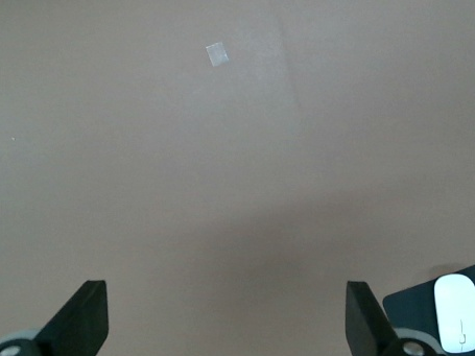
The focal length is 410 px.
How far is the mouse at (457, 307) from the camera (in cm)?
55.9
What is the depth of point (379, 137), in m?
0.565
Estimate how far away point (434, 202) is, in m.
0.564
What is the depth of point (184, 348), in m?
0.594
